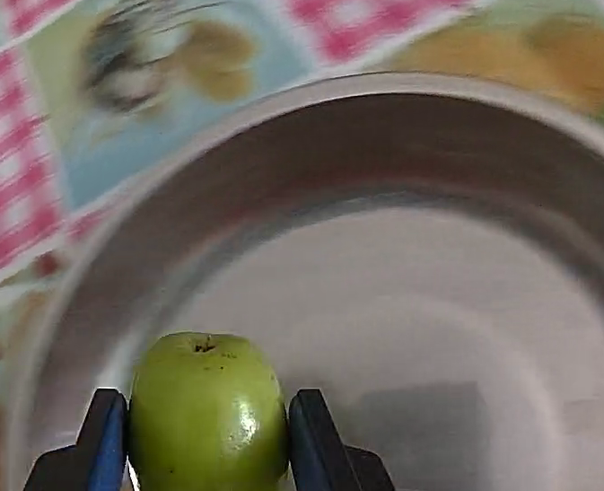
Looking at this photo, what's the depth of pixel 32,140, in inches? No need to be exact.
9

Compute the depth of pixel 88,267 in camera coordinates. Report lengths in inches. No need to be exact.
7

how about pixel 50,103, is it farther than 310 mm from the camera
No.

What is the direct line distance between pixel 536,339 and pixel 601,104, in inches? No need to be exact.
4

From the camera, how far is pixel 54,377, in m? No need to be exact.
0.16

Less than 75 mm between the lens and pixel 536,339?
No.

